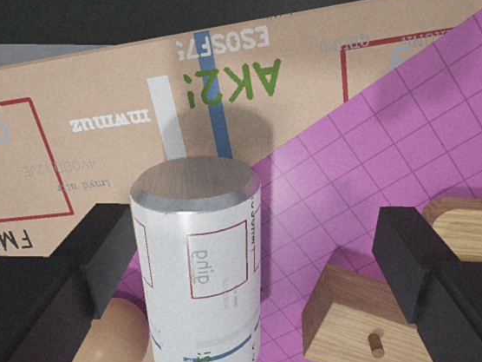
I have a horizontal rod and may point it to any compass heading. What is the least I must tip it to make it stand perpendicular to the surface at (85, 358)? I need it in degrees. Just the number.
56
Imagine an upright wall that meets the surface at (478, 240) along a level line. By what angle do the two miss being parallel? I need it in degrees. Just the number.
90
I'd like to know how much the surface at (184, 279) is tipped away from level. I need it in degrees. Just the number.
2
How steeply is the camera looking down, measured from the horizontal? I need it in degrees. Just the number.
65
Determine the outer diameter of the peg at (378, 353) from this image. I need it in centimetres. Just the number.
0.7
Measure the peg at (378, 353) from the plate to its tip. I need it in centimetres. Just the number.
1.0
